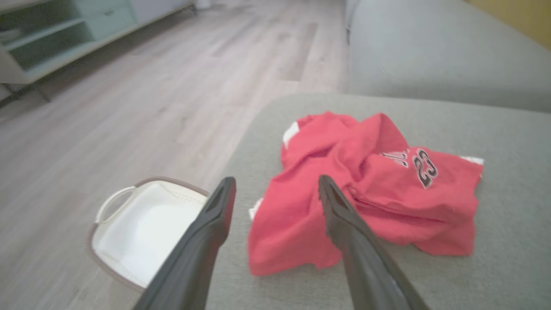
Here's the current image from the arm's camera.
which farther the garment at (366, 193) or the wooden floor at (151, 85): wooden floor
the spot at (393, 29) z-depth (cm): 68.7
the spot at (393, 82) z-depth (cm): 52.2
the spot at (439, 17) distance from lens (cm): 73.7
viewer distance to the spot at (492, 57) (cm): 50.4
measured depth of the spot at (459, 226) (cm): 17.7
Euclidean the wooden floor at (151, 85)–the spot at (459, 226) (cm): 153.5
